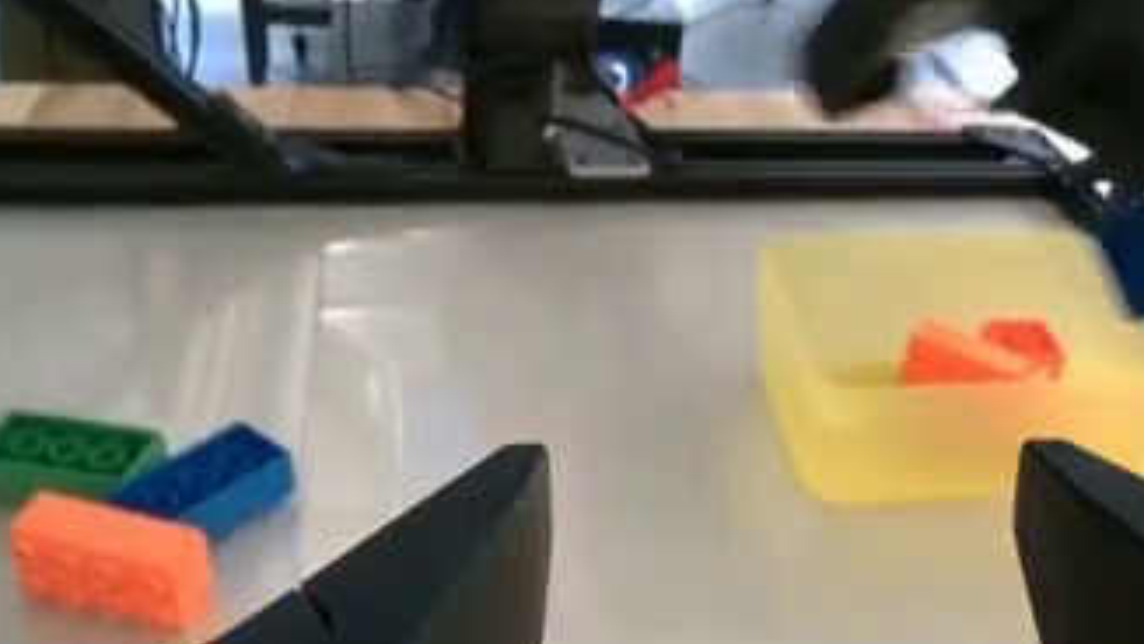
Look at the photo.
Taking the blue block at (225,481) as reference, the green block at (47,453) appears on the left side in the photo.
Toward the green block at (47,453), the orange block at (106,561) must move in the image in this vertical direction: up.
The move from the blue block at (225,481) to the orange block at (106,561) in camera left/right, up/down and forward/back is 2 centimeters left, 2 centimeters down and 5 centimeters back.
